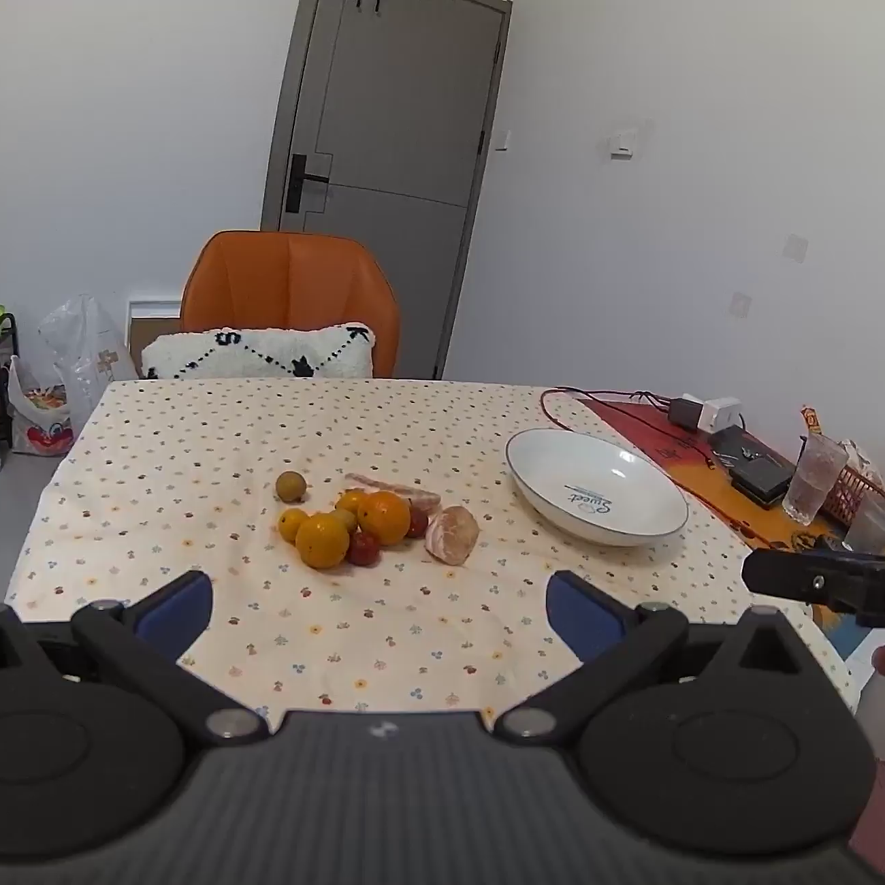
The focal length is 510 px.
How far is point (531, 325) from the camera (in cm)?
169.3
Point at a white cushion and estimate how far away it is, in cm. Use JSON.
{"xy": [337, 351], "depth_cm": 103.0}
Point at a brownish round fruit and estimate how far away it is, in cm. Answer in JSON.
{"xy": [363, 551], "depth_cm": 37.4}
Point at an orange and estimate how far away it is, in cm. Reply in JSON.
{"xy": [382, 515], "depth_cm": 38.9}
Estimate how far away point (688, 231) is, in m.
1.018
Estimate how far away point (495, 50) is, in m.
1.627
